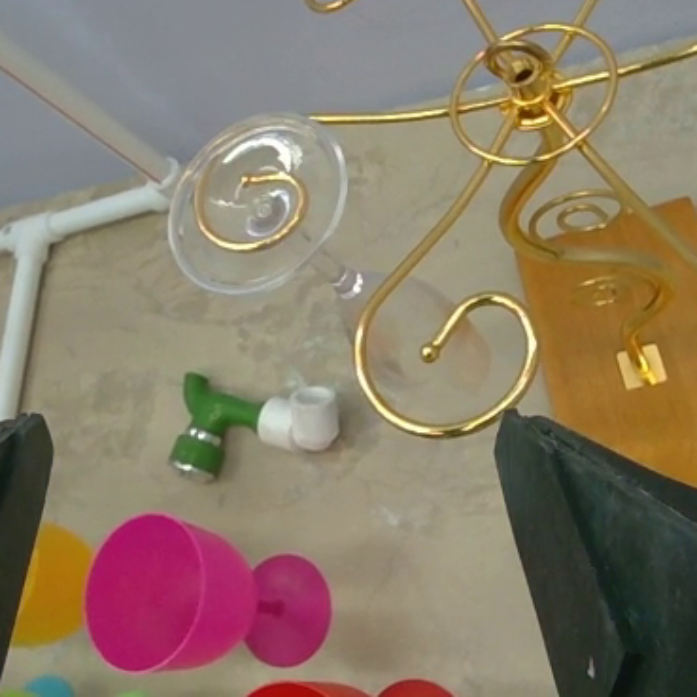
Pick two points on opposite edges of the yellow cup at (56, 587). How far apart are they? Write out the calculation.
Actual size ≈ 6.9 cm
Opposite edges: (44, 642), (70, 532)
Apparent size = √((70 - 44)² + (642 - 532)²) = 113 px
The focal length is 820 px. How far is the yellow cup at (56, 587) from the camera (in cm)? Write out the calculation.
Distance from the camera = focal length × actual size / apparent size = 820 × 6.9 / 113 = 50.1 cm
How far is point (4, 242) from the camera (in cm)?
87.9
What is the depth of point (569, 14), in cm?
60.9
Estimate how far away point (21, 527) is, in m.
0.132
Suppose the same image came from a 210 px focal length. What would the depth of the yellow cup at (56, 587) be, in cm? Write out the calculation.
Distance from the camera = focal length × actual size / apparent size = 210 × 6.9 / 113 = 12.8 cm
